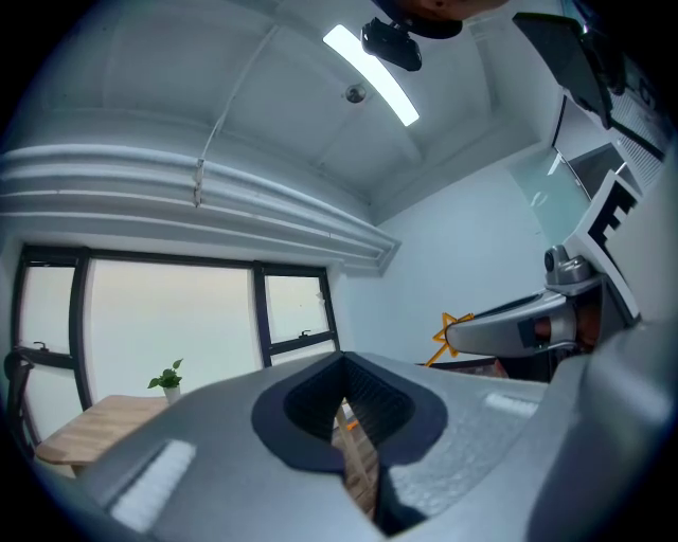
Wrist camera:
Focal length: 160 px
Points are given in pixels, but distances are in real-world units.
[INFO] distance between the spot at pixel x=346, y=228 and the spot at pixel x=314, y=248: 0.43 meters
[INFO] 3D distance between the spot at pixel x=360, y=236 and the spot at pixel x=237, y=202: 1.36 meters
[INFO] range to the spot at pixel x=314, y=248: 1.75 meters
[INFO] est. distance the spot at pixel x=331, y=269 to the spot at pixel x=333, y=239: 0.39 meters
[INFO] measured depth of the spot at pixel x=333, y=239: 1.89 meters
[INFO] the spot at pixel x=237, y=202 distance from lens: 0.97 meters
